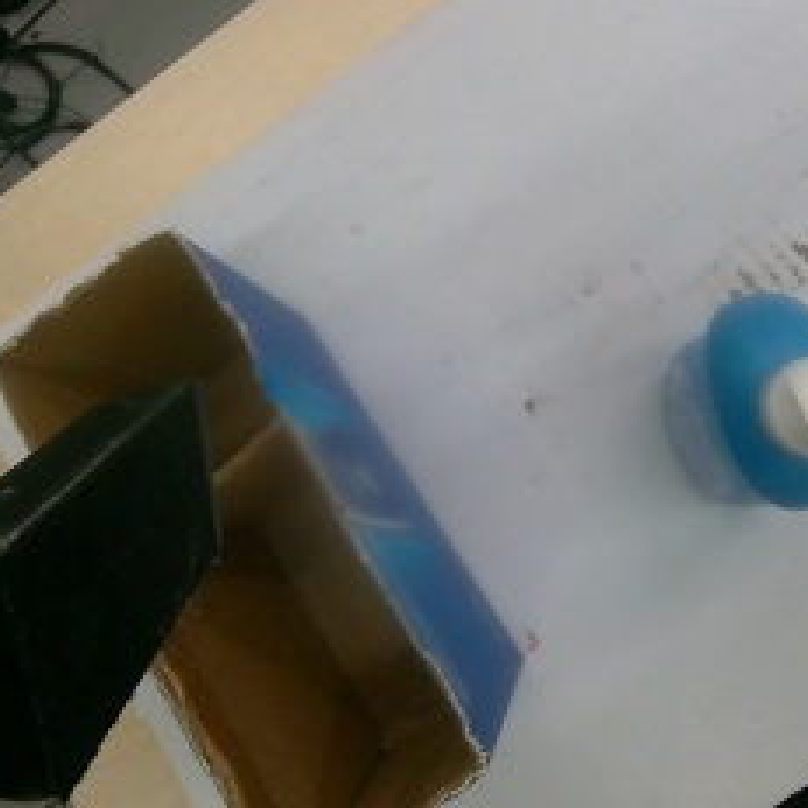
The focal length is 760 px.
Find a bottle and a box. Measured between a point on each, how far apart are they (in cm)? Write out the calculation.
Bottle: pixel (778, 404), depth ≈ 25.0 cm
Box: pixel (260, 547), depth ≈ 44.5 cm
Difference in the image plane ≈ 24.3 cm
Depth difference = 44.5 - 25.0 = 19.5 cm
Total distance = √(difference in the image plane² + depth difference²) = √(24.3² + 19.5²) = 31.2 cm
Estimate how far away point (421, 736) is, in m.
0.39
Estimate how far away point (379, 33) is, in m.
0.49
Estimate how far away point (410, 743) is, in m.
0.39
